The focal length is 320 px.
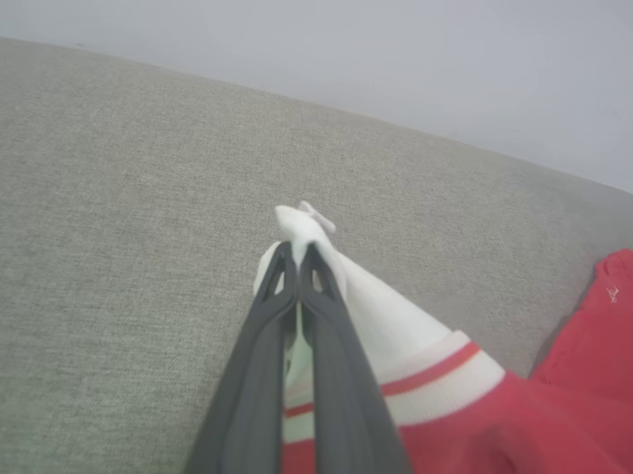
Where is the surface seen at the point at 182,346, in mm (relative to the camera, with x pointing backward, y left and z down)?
(-153, 63, 52)

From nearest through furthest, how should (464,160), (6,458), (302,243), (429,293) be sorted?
(302,243), (6,458), (429,293), (464,160)

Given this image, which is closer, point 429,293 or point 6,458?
point 6,458

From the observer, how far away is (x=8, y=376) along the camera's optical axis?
12.6 centimetres

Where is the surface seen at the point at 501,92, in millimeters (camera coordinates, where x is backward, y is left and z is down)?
(-541, -317, -248)

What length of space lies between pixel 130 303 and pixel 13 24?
56.3cm

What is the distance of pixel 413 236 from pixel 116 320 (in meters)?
0.198

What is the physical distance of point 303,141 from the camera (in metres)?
0.299

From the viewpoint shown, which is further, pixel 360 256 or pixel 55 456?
pixel 360 256

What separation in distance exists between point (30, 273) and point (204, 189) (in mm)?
104

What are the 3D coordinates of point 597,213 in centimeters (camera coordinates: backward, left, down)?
(-38.0, -33.8, -2.8)

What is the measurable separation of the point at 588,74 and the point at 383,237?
1.881 ft

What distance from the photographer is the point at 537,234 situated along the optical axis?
0.988 ft

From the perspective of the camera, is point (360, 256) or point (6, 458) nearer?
point (6, 458)

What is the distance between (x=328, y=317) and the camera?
0.242 feet

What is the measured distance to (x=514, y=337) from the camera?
21.3 centimetres

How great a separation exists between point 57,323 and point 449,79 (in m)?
0.588

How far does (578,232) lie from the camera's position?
32.9cm

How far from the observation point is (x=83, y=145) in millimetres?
217

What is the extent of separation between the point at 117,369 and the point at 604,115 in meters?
0.819

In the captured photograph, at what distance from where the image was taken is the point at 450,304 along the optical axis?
0.215 m

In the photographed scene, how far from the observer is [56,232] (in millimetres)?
170

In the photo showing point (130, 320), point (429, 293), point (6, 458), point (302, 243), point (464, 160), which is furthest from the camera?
point (464, 160)
